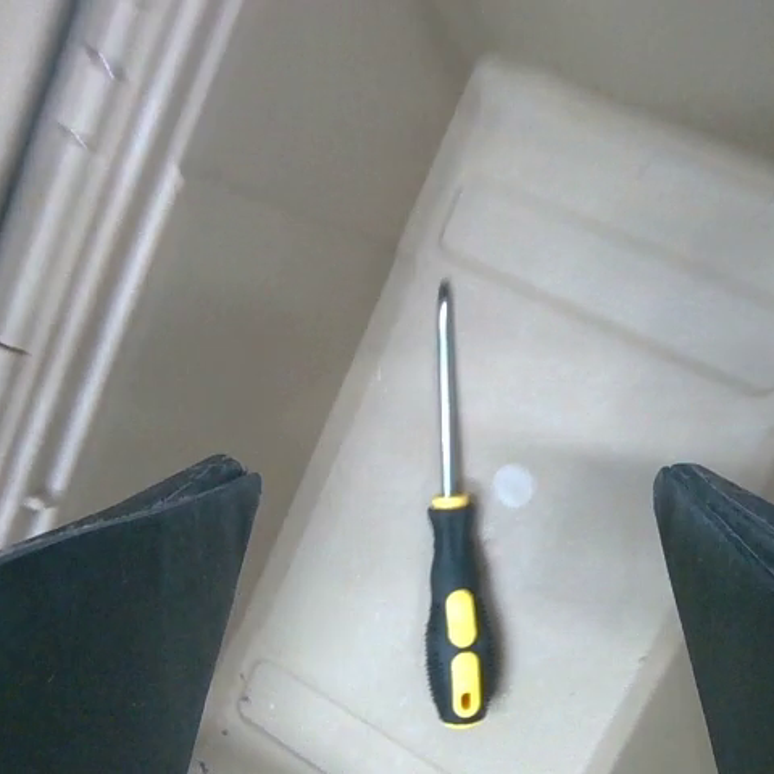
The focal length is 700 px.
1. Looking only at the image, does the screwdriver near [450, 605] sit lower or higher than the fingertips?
Lower.
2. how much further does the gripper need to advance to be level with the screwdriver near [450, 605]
38 mm.
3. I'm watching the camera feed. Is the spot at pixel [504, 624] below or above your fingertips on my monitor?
Below.
